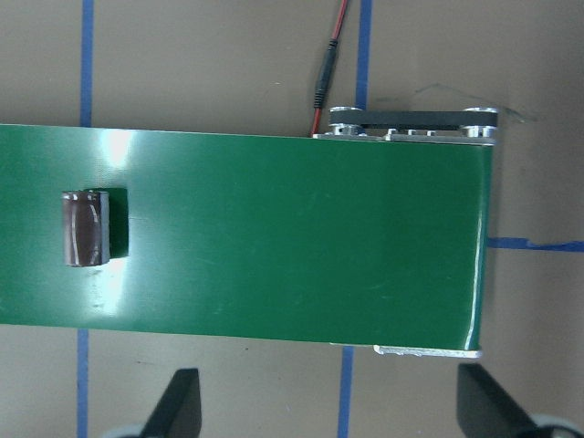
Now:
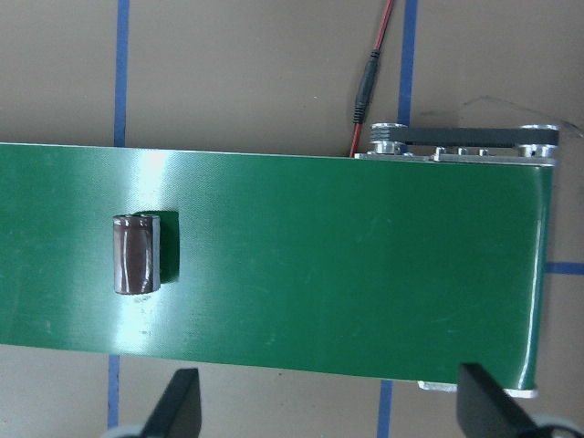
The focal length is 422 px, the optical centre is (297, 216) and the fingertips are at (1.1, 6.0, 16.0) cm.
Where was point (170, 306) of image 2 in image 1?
[120, 279]
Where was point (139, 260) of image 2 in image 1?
[88, 233]
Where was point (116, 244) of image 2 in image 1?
[65, 218]
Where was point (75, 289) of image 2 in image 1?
[25, 265]
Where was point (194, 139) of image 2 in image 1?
[157, 120]
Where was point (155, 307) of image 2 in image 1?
[106, 281]
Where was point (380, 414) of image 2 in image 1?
[341, 385]
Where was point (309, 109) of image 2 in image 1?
[271, 94]
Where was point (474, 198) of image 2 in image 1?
[421, 175]
